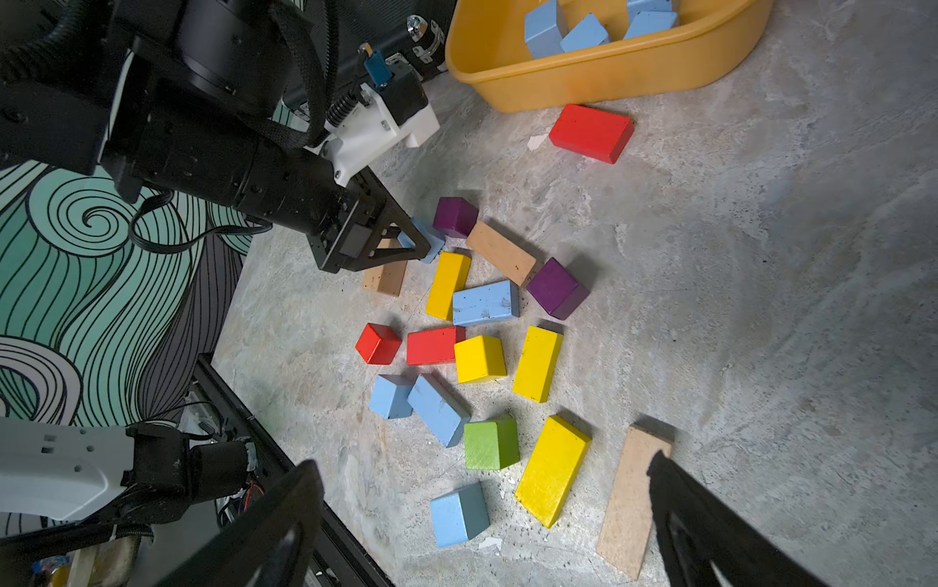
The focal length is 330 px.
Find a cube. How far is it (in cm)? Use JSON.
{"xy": [388, 396], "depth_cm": 30.0}
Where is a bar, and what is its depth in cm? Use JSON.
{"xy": [485, 304], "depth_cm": 28.2}
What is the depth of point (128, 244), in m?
0.541
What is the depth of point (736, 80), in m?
0.227
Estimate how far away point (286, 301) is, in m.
0.486
